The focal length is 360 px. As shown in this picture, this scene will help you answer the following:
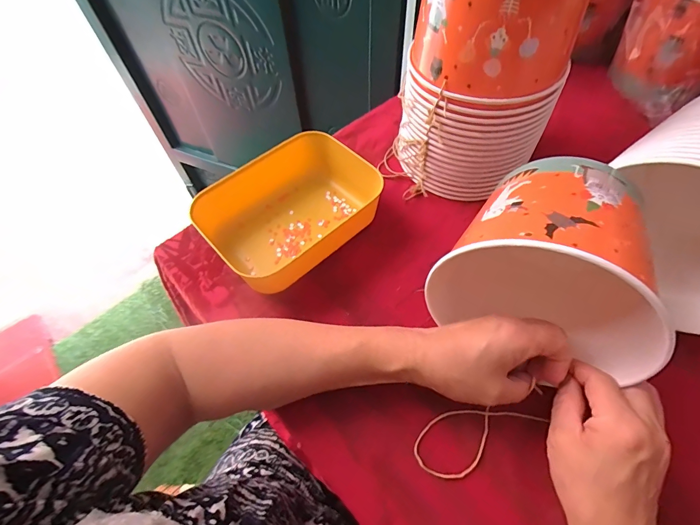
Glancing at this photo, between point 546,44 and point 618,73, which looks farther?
point 618,73

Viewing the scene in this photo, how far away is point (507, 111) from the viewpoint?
361 millimetres

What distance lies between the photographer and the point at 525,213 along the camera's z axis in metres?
0.26

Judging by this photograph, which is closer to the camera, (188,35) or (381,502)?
(381,502)

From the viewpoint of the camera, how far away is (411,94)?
39.9 centimetres

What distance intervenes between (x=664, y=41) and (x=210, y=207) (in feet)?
2.08

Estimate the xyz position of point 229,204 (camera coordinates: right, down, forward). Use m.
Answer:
(-0.140, -0.068, 0.420)

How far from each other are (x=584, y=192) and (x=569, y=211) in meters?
0.03

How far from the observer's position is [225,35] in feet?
2.32

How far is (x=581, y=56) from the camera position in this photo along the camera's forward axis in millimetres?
605

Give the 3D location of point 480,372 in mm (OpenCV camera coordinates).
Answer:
(98, 82, 270)

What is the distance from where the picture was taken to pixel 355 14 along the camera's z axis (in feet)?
1.89

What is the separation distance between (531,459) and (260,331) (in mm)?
253

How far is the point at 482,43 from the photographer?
0.31 meters

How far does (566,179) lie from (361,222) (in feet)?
0.66

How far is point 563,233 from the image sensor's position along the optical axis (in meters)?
0.23

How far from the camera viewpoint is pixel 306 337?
0.30 m

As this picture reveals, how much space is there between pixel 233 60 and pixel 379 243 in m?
0.58

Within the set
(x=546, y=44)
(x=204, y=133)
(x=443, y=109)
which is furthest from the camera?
(x=204, y=133)

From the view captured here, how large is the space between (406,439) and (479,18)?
359 millimetres

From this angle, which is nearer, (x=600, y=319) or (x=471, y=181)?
(x=600, y=319)

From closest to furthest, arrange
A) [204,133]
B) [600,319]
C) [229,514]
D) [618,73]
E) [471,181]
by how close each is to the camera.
[229,514] → [600,319] → [471,181] → [618,73] → [204,133]

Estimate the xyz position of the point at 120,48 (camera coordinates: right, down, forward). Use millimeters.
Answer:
(-551, -512, 863)
